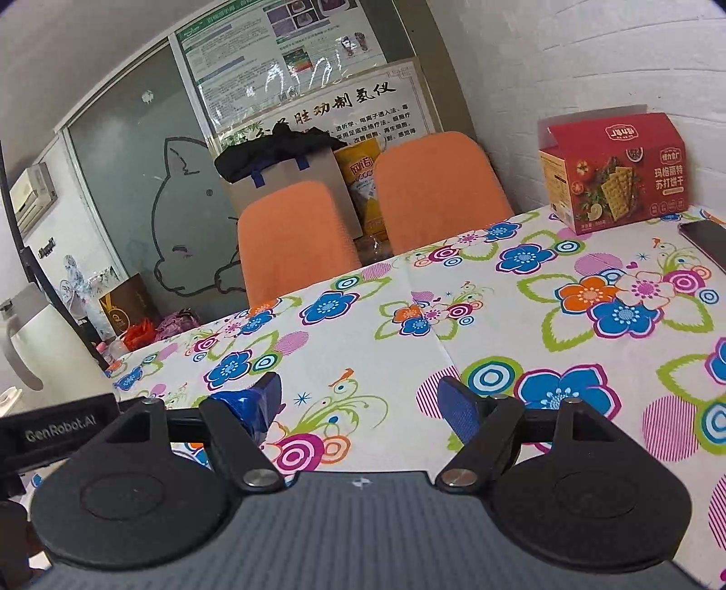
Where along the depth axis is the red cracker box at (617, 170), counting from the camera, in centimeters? Approximately 33.8 centimeters.
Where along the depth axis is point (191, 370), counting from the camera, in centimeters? Approximately 45.9 centimeters.
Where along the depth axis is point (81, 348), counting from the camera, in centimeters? Approximately 40.0 centimeters.
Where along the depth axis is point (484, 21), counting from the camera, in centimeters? Approximately 69.8 centimeters.
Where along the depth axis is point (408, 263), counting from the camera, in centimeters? Approximately 51.5 centimeters.
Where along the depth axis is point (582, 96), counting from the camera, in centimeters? Approximately 50.4 centimeters.
